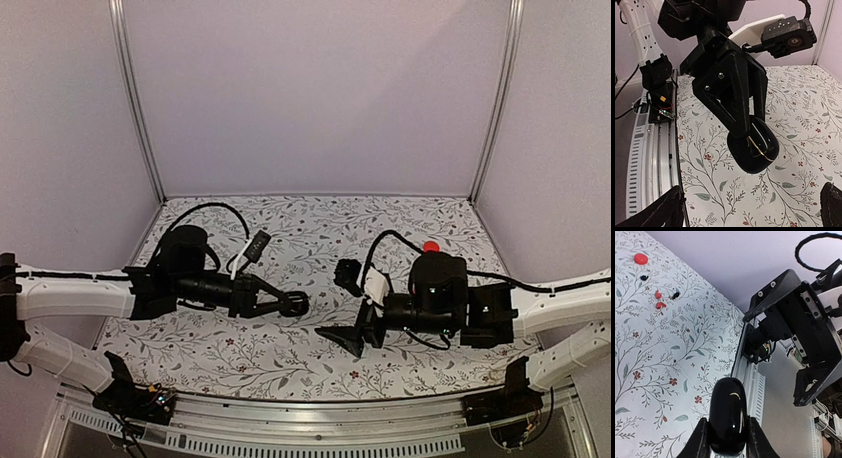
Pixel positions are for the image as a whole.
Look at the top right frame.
Q1. Camera-to-white bracket near [749, 33] range? (in meters) Format: JSON
A1. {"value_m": 0.164}

Q2. Is moving up or moving down in the wrist cam view what aims the gripper at the white bracket near [749, 33]? Format: JSON
A2. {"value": "up"}

